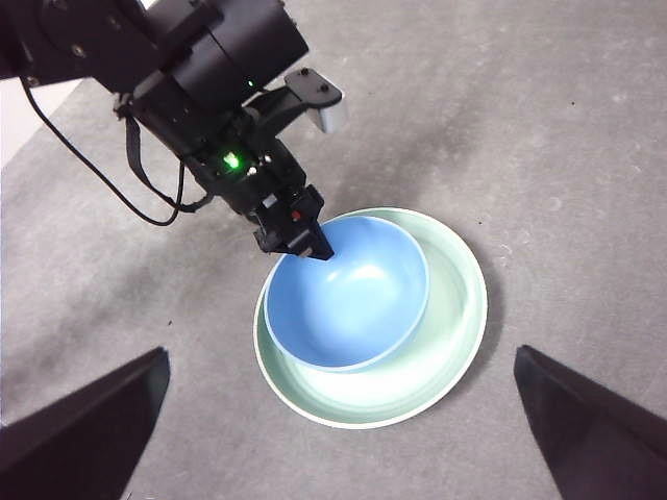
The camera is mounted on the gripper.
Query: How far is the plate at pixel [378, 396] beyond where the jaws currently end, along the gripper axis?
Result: Approx. 20.2 cm.
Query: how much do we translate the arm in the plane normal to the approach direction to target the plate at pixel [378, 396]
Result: 2.9 cm right and 17.3 cm down.
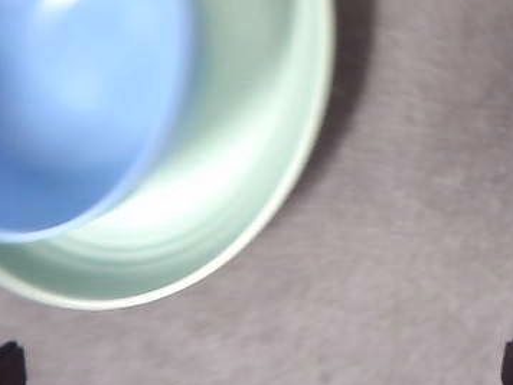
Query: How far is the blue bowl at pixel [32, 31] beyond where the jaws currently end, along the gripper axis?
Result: Approx. 19.7 cm.
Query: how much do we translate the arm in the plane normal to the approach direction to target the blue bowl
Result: 10.4 cm left and 3.9 cm up.
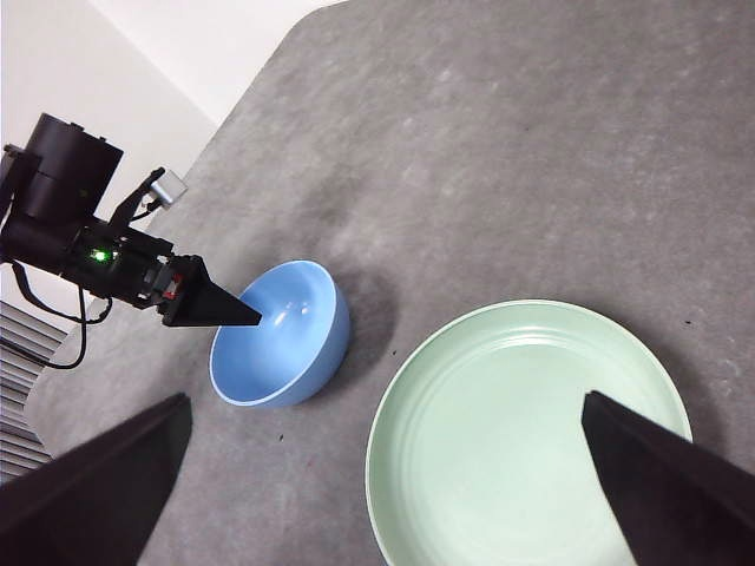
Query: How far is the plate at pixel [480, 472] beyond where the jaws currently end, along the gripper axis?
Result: Approx. 17.0 cm.
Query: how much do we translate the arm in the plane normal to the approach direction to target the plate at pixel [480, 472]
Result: 5.9 cm right and 16.6 cm down.
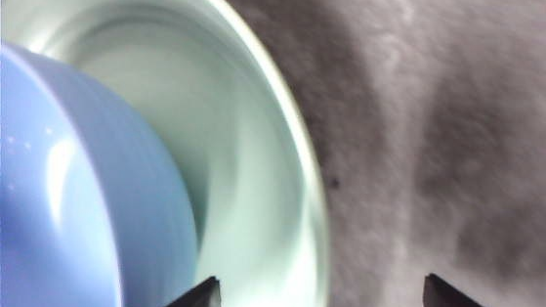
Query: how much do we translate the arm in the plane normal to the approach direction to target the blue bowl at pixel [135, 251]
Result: 4.9 cm left and 1.5 cm up.
